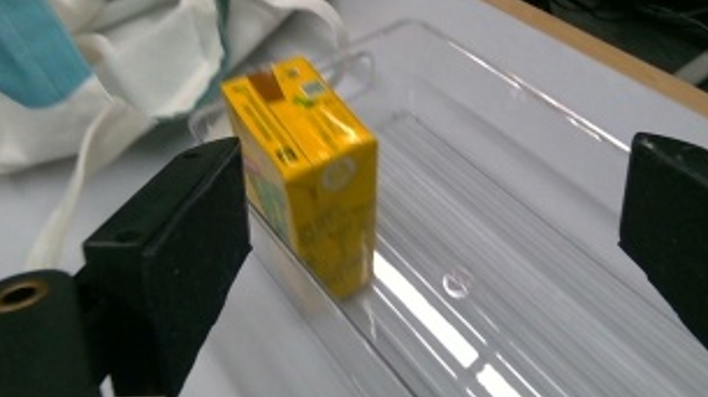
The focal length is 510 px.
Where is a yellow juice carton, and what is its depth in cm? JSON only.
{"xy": [307, 170], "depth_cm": 18.4}
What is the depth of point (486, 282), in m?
0.276
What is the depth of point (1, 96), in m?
0.296
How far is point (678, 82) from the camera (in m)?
0.422
